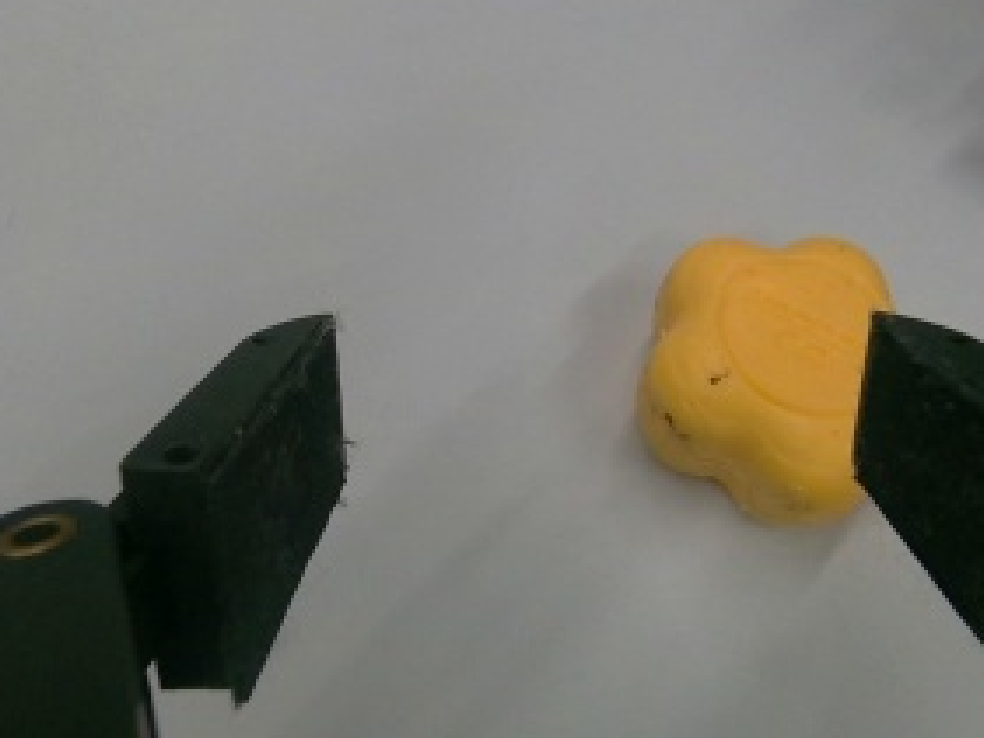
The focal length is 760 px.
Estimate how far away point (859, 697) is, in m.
0.153
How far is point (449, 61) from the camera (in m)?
0.245
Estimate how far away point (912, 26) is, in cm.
26.7
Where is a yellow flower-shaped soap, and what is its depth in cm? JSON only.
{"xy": [751, 379], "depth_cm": 15.1}
